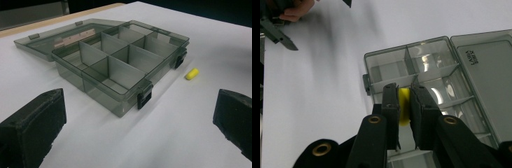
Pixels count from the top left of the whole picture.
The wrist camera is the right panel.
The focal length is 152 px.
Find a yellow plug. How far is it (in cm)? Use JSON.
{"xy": [404, 108], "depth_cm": 9.2}
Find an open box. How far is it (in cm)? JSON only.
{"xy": [435, 76], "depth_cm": 23.6}
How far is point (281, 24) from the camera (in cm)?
28.1
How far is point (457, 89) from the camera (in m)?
0.240
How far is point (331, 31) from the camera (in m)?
0.287
